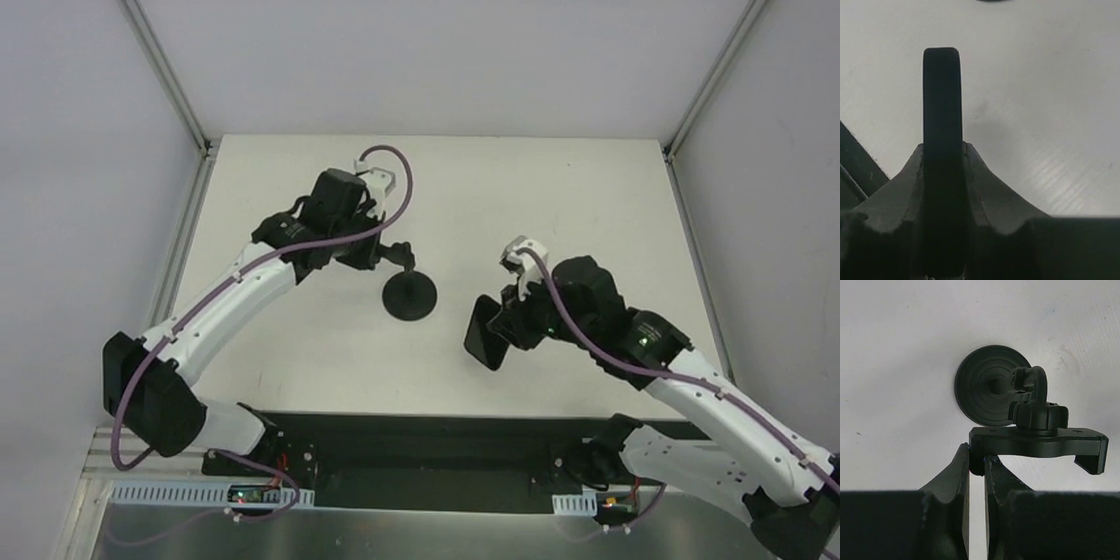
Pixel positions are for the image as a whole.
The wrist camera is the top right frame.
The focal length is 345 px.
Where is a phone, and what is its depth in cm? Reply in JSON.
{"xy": [941, 97], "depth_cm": 11.6}
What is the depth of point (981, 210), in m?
0.078
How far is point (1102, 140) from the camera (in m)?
0.317
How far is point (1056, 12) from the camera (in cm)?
33.7
